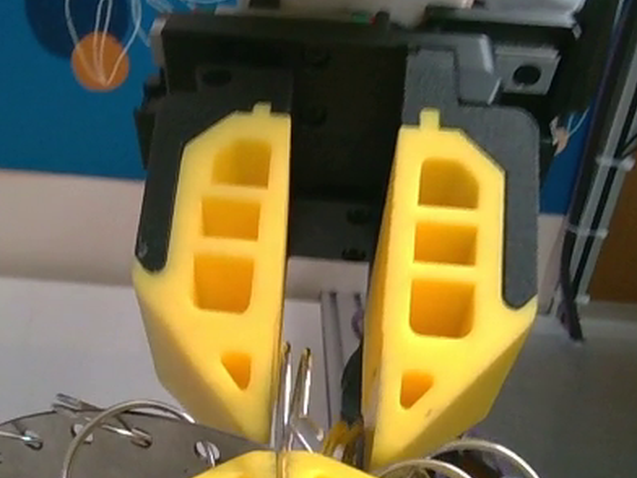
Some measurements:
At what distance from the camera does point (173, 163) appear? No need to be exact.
121 mm
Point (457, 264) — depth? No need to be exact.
122 mm
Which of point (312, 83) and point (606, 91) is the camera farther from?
point (606, 91)
